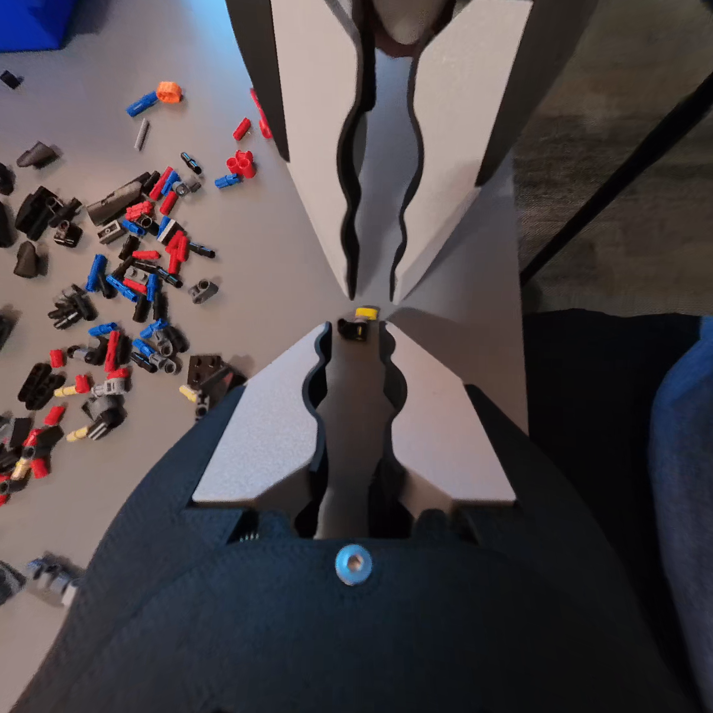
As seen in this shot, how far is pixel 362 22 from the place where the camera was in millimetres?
91

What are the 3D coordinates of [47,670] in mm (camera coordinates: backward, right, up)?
(-42, -43, -44)

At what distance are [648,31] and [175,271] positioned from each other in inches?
71.89

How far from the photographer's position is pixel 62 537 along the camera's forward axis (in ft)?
0.508

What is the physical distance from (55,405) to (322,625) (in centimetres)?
20.9

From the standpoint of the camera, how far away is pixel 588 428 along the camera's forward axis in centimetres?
21.3

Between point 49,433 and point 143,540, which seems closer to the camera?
point 143,540

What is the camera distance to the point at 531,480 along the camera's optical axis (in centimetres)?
6.6

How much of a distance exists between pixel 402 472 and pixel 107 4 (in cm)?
40.1

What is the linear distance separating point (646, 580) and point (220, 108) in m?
0.392

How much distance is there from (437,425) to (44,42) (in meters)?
0.386

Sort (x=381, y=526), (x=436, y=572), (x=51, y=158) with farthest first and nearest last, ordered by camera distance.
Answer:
(x=51, y=158) > (x=381, y=526) > (x=436, y=572)

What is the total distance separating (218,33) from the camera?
0.711 feet

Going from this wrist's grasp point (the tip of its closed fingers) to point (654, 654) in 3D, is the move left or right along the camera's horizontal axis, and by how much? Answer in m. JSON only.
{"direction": "right", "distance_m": 0.043}

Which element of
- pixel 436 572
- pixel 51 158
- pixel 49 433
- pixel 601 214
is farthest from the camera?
pixel 601 214

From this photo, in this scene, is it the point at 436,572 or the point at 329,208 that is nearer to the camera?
the point at 436,572

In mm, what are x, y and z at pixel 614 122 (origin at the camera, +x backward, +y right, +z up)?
(-1001, 864, 782)

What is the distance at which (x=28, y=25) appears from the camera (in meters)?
0.212

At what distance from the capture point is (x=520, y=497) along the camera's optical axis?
2.48 inches

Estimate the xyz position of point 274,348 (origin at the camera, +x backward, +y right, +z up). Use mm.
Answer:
(-165, -45, 4)

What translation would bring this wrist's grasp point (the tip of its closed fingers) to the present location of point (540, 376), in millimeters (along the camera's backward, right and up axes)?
(-87, 147, -32)

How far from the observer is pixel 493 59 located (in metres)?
0.078

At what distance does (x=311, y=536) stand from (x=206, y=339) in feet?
0.388

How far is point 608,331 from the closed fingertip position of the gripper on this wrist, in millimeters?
250

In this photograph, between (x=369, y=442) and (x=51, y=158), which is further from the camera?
(x=51, y=158)

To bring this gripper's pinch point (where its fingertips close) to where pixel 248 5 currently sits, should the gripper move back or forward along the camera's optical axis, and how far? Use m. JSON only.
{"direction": "back", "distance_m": 0.069}

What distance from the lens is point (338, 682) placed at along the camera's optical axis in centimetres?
3.8
